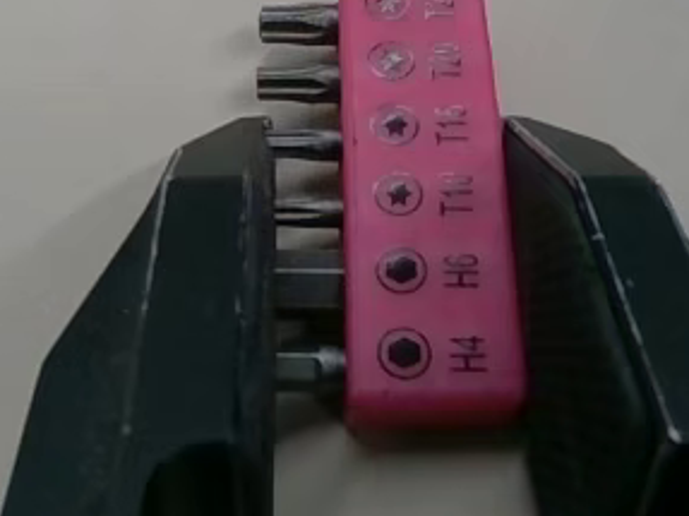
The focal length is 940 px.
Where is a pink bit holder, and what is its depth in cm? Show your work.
Location: (426, 200)
Opposite edges: (344, 201), (505, 197)
Size in pixels = sqrt((505 - 344)^2 + (201 - 197)^2) = 161 px
True size ≈ 1.5 cm
Distance from the camera = focal length * true size / size in pixels = 940 * 1.5 / 161 = 8.8 cm
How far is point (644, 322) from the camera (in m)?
0.065
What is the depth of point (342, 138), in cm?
9.5
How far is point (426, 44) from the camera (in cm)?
9.9
